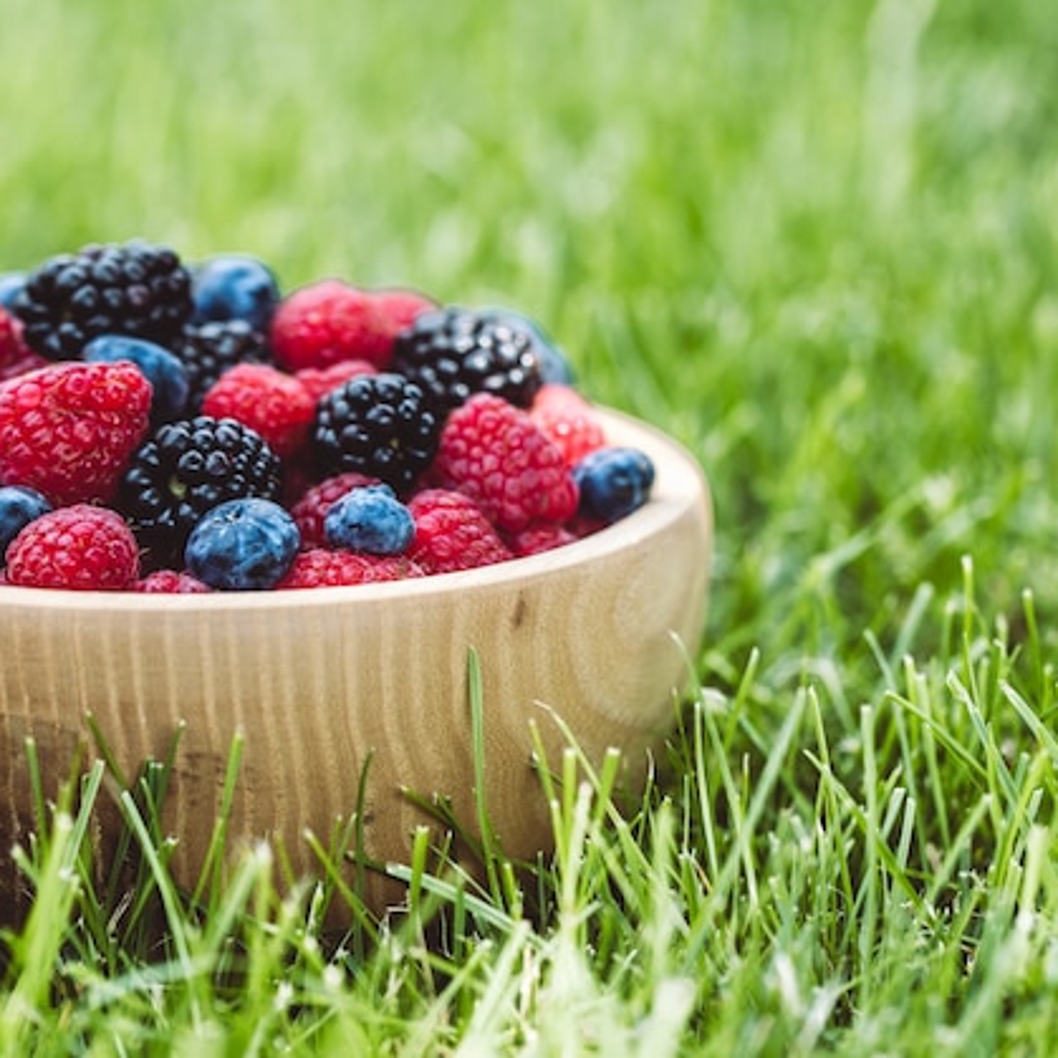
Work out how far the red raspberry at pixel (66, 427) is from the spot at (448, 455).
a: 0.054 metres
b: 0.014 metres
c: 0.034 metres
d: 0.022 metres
a
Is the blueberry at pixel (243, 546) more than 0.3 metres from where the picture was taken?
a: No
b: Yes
b
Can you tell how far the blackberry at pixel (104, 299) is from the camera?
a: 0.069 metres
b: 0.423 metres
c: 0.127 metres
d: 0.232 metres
b
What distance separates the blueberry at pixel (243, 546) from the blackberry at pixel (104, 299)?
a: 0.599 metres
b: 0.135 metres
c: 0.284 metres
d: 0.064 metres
d
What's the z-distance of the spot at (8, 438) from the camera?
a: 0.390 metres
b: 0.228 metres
a
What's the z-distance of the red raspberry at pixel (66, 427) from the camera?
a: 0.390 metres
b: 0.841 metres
a
